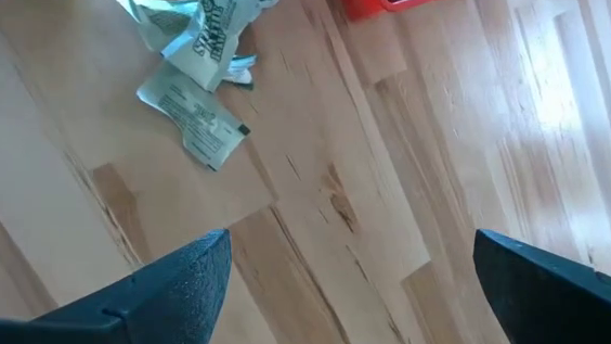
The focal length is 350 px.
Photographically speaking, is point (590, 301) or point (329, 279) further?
point (329, 279)

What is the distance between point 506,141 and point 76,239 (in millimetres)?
324

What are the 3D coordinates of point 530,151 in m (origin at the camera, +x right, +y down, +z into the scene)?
(0.206, -0.019, 0.312)

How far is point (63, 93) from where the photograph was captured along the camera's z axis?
7.43 inches

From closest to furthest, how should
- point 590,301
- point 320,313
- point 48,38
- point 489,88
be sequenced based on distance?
point 590,301 < point 48,38 < point 320,313 < point 489,88

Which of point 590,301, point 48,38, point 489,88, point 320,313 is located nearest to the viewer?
point 590,301

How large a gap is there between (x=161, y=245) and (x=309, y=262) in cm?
9.2

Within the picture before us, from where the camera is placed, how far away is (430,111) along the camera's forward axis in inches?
10.74

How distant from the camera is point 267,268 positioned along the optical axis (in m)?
0.227

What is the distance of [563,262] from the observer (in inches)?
3.08

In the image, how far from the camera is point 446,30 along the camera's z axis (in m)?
0.278

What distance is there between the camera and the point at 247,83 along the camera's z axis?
22.2cm

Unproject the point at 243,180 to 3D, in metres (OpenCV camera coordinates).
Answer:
(-0.038, 0.006, 0.221)

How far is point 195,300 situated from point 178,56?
0.473 feet

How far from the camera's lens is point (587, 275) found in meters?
0.071

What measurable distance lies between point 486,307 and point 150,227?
27.6 cm

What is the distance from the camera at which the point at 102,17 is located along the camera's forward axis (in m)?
0.195

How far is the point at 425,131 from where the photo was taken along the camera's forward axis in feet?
0.888

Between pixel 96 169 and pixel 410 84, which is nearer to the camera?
pixel 96 169

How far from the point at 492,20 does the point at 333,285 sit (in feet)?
0.844

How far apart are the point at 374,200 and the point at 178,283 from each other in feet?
0.640

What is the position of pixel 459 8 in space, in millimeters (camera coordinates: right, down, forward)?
(126, -133, 283)

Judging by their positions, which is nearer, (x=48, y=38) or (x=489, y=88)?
(x=48, y=38)
